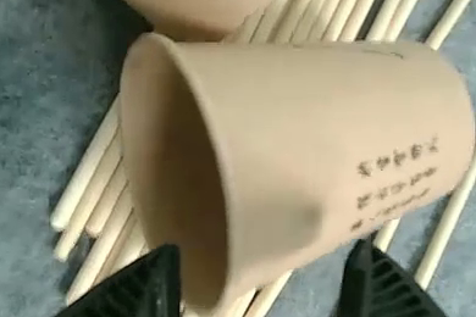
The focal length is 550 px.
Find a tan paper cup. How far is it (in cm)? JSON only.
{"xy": [269, 154], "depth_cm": 12.4}
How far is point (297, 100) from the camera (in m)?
0.133
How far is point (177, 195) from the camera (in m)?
0.184
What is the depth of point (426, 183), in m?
0.161
